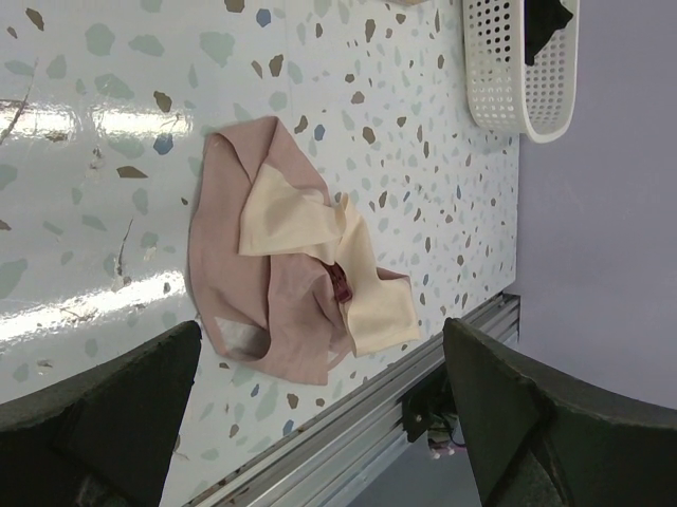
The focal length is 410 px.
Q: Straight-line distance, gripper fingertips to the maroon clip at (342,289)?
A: 0.212m.
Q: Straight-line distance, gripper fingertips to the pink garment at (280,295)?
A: 0.201m.
